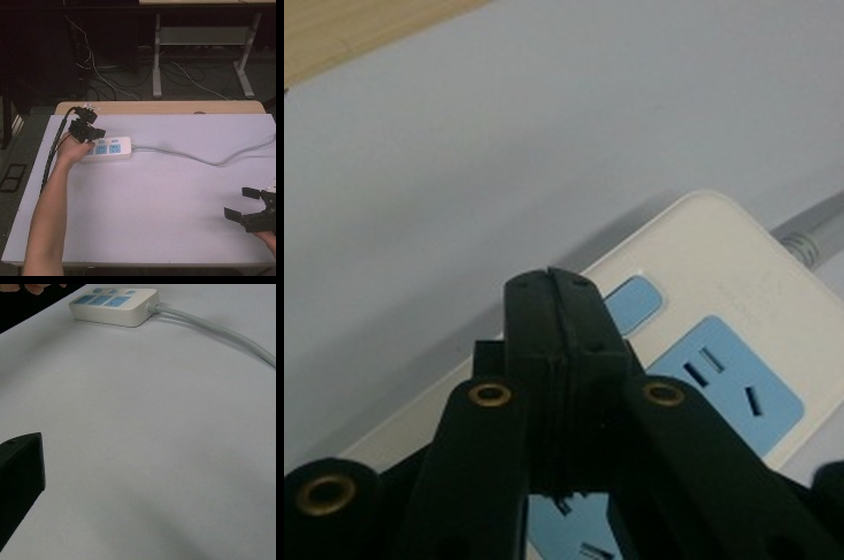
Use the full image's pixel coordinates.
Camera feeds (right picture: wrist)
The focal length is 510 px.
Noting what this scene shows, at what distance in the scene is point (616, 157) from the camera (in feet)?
0.65

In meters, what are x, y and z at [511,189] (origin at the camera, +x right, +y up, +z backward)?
(-0.020, 0.033, -0.187)

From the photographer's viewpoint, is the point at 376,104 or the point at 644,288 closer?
the point at 644,288

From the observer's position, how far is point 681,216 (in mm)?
158

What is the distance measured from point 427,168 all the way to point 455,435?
0.14 meters

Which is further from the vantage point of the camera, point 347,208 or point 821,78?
point 821,78

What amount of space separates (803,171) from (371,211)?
166 mm

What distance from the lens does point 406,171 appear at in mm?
183

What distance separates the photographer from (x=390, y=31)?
0.23m

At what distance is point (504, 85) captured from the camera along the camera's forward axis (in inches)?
8.08

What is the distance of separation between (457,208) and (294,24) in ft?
0.47

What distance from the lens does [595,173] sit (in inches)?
7.68

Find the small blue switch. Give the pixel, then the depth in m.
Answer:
(635,306), 0.144 m

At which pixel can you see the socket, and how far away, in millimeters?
(730, 386), 139 millimeters

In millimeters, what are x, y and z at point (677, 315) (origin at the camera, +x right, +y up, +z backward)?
(30, -10, -145)

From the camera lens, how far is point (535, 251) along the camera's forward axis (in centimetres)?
17.9

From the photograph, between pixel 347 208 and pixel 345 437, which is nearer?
pixel 345 437

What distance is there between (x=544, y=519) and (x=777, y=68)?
8.16 inches

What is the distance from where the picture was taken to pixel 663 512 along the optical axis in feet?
0.21
